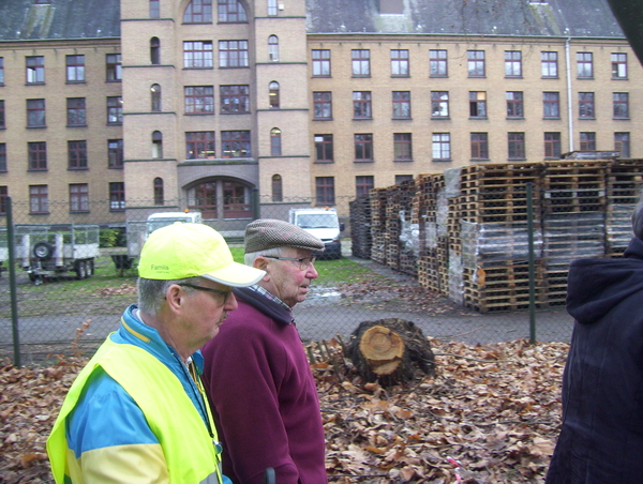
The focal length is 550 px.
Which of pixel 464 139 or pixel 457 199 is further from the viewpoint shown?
pixel 464 139

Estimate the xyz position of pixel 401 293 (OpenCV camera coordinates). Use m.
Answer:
(2.01, 1.31, 13.87)

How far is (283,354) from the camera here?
2338mm

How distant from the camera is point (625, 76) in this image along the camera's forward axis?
148ft

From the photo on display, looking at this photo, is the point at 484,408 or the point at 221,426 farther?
the point at 484,408

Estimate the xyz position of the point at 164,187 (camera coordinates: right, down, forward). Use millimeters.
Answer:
(-11378, -3922, 39875)

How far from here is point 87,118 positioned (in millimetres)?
43469

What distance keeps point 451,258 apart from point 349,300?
8.54 feet

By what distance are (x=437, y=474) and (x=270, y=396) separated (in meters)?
2.25

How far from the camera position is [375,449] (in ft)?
14.3

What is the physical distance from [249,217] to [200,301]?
4.80m

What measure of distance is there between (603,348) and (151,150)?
134 feet

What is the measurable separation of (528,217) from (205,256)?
6511mm

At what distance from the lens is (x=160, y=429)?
1.56m

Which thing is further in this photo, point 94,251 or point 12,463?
point 94,251

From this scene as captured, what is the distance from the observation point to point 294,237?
2.75 meters

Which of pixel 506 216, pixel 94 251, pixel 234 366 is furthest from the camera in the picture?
pixel 94 251

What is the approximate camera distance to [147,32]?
39.3 m

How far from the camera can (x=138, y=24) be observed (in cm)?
3925

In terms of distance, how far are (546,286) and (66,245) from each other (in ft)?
46.3

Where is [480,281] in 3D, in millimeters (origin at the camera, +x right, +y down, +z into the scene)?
(3084, 758, 10664)

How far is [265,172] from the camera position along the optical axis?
40.1 meters

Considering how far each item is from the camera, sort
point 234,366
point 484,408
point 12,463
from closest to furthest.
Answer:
1. point 234,366
2. point 12,463
3. point 484,408
